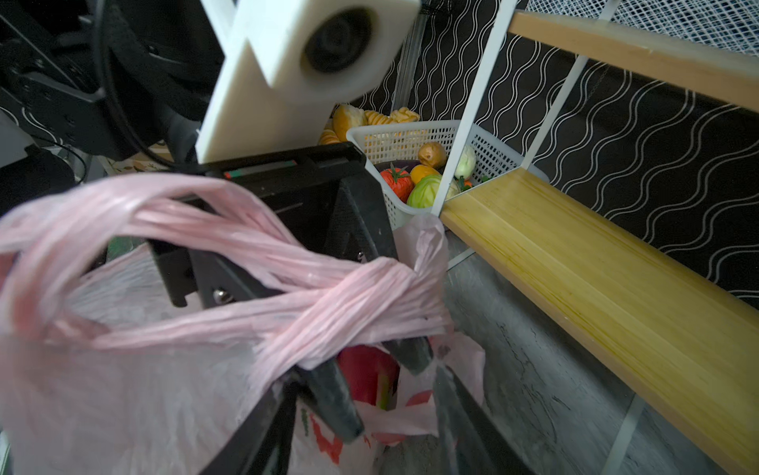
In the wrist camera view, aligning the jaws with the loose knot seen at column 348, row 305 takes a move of 0.4 cm left and 3.0 cm up.
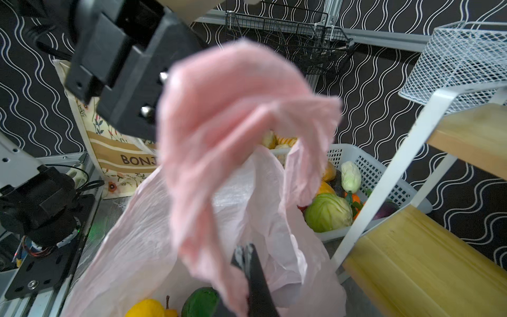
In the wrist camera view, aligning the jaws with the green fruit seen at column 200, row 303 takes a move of 5.8 cm left and 19.3 cm down.
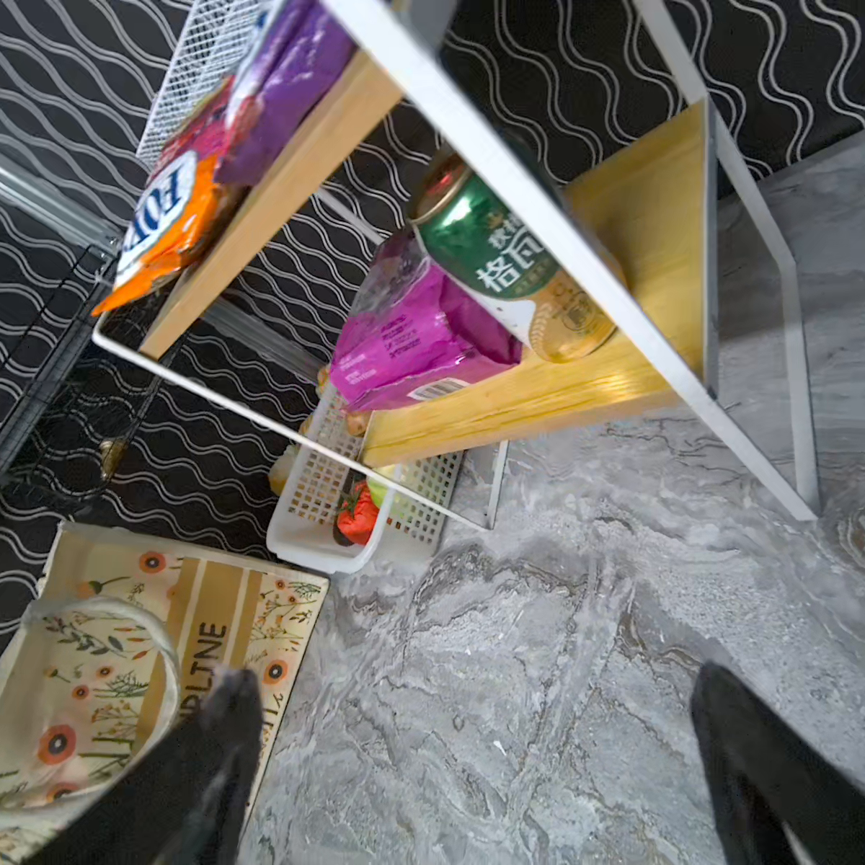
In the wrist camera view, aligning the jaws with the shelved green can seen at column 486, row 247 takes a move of 0.6 cm right and 5.5 cm up.
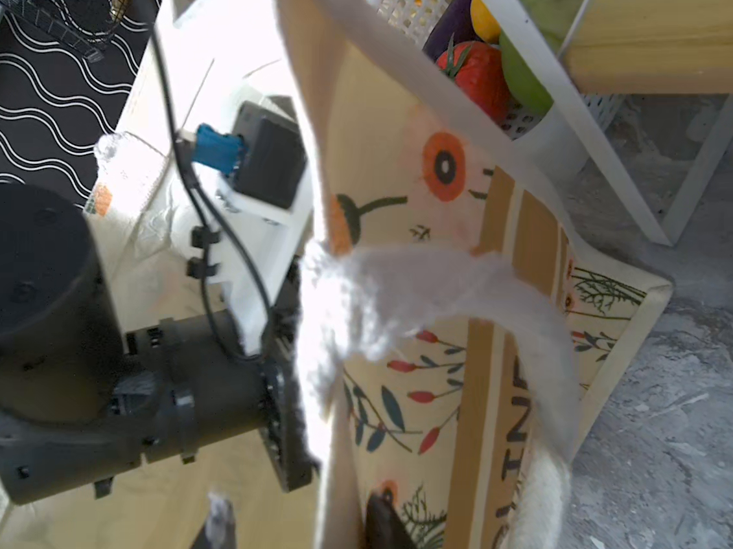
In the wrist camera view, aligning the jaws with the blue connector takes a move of 2.9 cm left and 5.5 cm up.
